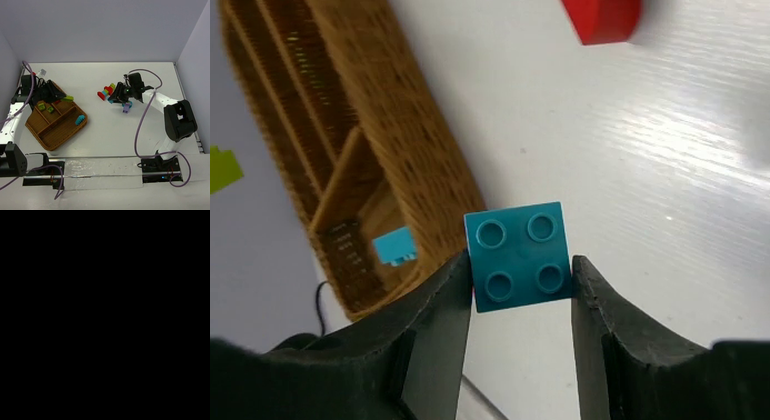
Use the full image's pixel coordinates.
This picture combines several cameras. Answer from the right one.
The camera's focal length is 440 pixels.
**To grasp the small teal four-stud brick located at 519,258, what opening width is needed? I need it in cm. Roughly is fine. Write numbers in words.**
three centimetres

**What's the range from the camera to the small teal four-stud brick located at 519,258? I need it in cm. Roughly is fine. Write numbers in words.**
fourteen centimetres

